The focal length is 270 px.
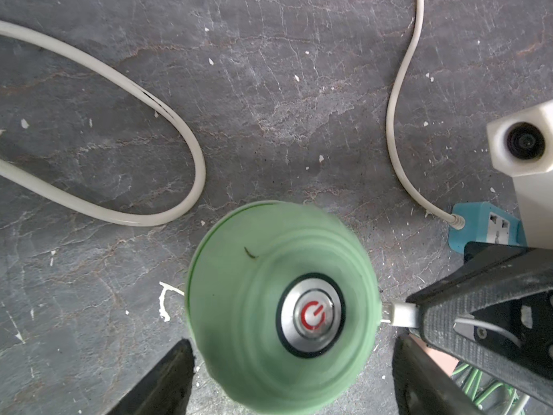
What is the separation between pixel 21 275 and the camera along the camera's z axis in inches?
6.66

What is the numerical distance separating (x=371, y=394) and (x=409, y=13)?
36.6 centimetres

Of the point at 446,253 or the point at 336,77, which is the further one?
the point at 446,253

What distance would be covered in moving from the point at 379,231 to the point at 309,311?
6.76 inches

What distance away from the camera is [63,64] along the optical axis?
0.184m

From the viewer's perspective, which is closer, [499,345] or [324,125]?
[499,345]

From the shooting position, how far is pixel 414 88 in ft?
0.920

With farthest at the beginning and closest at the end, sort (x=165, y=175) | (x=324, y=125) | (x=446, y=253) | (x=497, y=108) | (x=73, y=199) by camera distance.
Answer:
(x=497, y=108), (x=446, y=253), (x=324, y=125), (x=165, y=175), (x=73, y=199)

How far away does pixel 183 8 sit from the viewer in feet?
0.685

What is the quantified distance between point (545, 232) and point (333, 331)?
5.41 inches

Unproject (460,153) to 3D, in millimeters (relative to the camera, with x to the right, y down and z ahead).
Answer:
(213, -58, 296)

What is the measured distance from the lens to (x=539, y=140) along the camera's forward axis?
0.128 metres

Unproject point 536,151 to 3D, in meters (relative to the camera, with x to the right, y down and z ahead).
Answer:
(0.136, -0.028, 0.131)

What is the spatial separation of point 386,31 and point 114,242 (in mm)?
308

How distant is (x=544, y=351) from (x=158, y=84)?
26.6 centimetres

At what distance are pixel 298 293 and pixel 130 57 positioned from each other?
0.194m

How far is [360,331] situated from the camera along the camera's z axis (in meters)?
0.113

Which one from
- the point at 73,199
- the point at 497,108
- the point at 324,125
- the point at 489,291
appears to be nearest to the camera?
the point at 489,291

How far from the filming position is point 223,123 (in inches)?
8.37

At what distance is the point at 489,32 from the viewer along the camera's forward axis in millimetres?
332

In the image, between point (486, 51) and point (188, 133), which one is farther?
point (486, 51)

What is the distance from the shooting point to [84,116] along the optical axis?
0.184m

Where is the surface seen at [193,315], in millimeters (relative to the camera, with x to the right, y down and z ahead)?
(-32, 40, 110)
